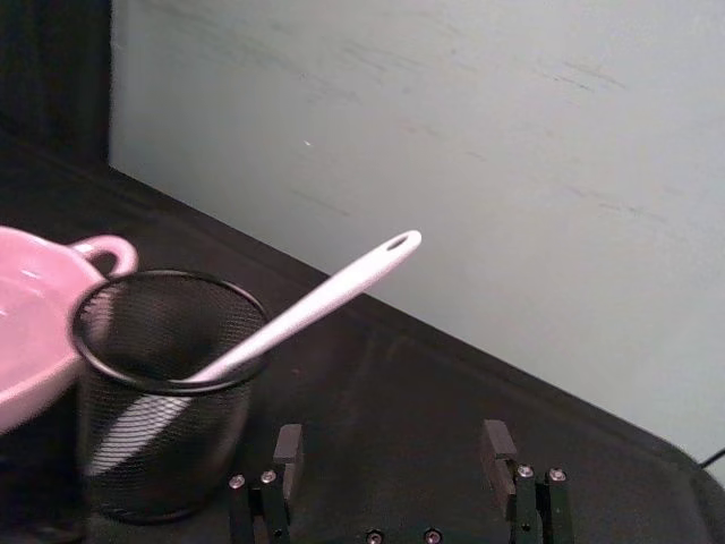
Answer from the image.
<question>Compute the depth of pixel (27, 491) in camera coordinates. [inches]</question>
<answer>approximately 9.0 in</answer>
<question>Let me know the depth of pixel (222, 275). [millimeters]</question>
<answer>approximately 423 mm</answer>
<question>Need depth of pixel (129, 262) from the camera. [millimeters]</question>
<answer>approximately 281 mm</answer>
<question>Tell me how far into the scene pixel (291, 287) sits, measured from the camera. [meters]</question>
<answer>approximately 0.441 m</answer>
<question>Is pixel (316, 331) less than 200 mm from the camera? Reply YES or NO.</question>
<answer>NO</answer>
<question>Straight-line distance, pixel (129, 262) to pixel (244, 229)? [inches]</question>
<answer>approximately 23.8 in</answer>
